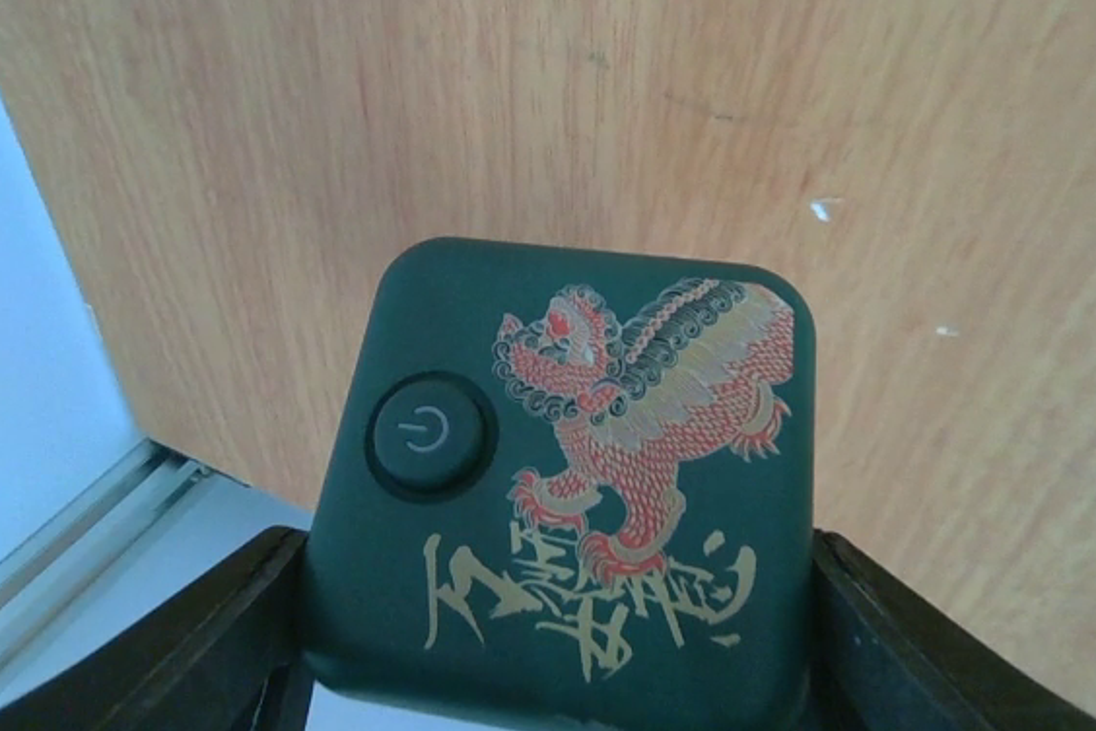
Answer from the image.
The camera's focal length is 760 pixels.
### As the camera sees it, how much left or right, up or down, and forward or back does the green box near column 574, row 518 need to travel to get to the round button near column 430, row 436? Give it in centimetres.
Left 1.6 cm, up 0.8 cm, forward 0.4 cm

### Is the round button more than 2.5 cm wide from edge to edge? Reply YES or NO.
NO

